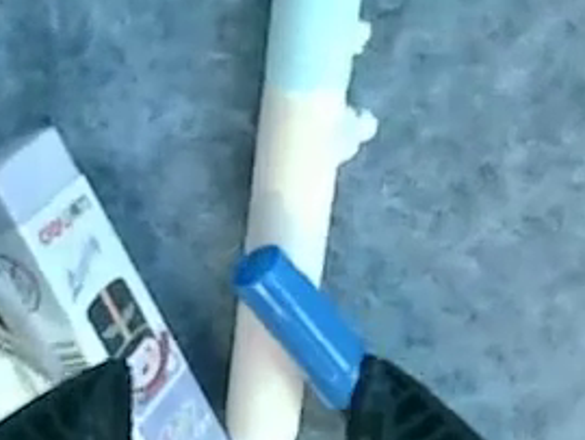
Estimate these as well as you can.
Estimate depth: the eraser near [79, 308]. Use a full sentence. The z-distance from the camera to the eraser near [79, 308] is 5.2 inches.
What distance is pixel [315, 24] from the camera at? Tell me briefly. Measured from the camera, pixel [315, 24] is 5.2 inches away.
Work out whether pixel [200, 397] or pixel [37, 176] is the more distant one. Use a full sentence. When pixel [200, 397] and pixel [37, 176] are compared by camera distance, the farther is pixel [200, 397].
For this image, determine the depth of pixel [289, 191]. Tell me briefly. By my estimate, pixel [289, 191] is 5.5 inches from the camera.
